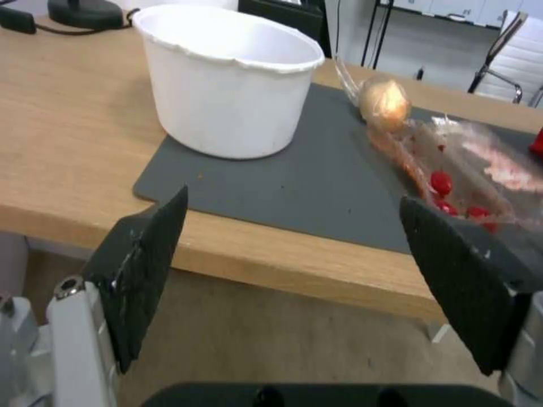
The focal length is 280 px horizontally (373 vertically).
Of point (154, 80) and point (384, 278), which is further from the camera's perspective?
point (154, 80)

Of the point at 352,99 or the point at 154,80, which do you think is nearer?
the point at 154,80

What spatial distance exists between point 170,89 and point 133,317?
252 millimetres

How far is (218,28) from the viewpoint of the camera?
439 millimetres

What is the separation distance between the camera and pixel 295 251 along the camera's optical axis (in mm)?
252

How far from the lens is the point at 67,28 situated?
0.568 m

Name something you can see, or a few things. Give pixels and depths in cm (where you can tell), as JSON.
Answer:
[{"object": "bowl", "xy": [226, 85], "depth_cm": 27.7}, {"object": "tray", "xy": [470, 169]}]

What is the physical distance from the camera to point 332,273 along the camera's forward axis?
24.4 centimetres

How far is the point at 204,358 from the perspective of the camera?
3.167ft

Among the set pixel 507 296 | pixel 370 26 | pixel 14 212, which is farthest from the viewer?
pixel 370 26

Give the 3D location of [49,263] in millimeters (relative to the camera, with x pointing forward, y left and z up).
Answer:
(1115, 908, -181)

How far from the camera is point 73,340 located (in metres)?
0.064

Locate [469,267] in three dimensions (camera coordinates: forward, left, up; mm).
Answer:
(84, -61, -15)

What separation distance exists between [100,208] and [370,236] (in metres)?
0.258

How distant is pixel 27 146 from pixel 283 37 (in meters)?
0.338

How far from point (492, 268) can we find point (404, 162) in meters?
0.324

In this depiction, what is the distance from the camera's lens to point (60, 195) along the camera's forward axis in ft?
0.818

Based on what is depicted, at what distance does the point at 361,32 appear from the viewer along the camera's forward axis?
2.805 metres
